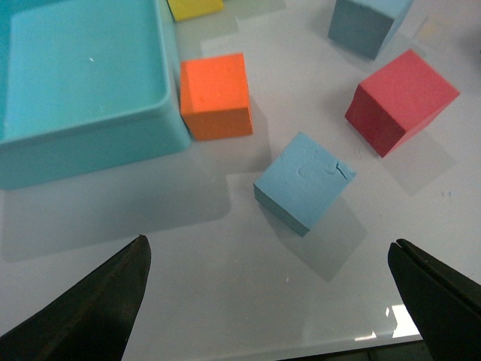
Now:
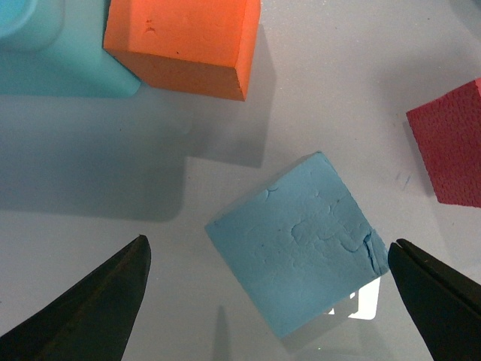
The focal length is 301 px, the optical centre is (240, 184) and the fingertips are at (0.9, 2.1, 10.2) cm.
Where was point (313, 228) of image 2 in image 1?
[309, 168]
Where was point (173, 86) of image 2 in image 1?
[211, 135]
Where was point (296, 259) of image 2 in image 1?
[305, 185]
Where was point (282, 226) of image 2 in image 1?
[293, 171]
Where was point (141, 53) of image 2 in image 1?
[200, 111]
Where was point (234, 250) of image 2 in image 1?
[272, 190]
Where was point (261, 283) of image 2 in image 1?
[291, 202]
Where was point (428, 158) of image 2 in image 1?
[365, 134]
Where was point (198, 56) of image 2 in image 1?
[228, 107]
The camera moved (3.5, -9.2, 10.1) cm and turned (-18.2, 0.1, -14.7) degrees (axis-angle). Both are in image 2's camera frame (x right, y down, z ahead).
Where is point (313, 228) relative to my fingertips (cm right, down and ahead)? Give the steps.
In image 1: (309, 168)
Lens distortion: small
With the camera's turn undone = (309, 168) rotated by (18.2, -0.1, 14.7) degrees = (327, 88)
Shift in y = 88 - 228 = -140 px
Pixels from centre = 88 - 184 = -96 px
Depth = (focal length × move down - pixels from centre × move ahead) / shift = (301 × (-9.2) - (-96) × 10.1) / (-140) = (-2769.2 - (-969.6)) / (-140) = -1799.6 / (-140) = 12.9 cm
Right of the camera = (x - centre x) × depth / focal length = (313 - 240) × 12.9 / 301 = 3.1 cm
Down from the camera = (y - centre y) × depth / focal length = (228 - 184) × 12.9 / 301 = 1.9 cm
From the fingertips = (right, down, depth) - fingertips = (3.1, 1.9, 12.9) - (0.9, 2.1, 10.2) = (2.2, -0.2, 2.7) cm
Would closing now pinch that exact spot? no
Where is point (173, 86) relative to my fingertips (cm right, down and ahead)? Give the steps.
In image 1: (211, 135)
Lens distortion: small
With the camera's turn undone = (211, 135) rotated by (18.2, -0.1, 14.7) degrees = (235, 22)
Shift in y = 22 - 86 = -64 px
Pixels from centre = 22 - 184 = -162 px
Depth = (focal length × move down - pixels from centre × move ahead) / shift = (301 × (-9.2) - (-162) × 10.1) / (-64) = (-2769.2 - (-1636.2)) / (-64) = -1133 / (-64) = 17.7 cm
Right of the camera = (x - centre x) × depth / focal length = (173 - 240) × 17.7 / 301 = -3.9 cm
Down from the camera = (y - centre y) × depth / focal length = (86 - 184) × 17.7 / 301 = -5.8 cm
From the fingertips = (right, down, depth) - fingertips = (-3.9, -5.8, 17.7) - (0.9, 2.1, 10.2) = (-4.8, -7.9, 7.5) cm
Would closing now pinch that exact spot? no
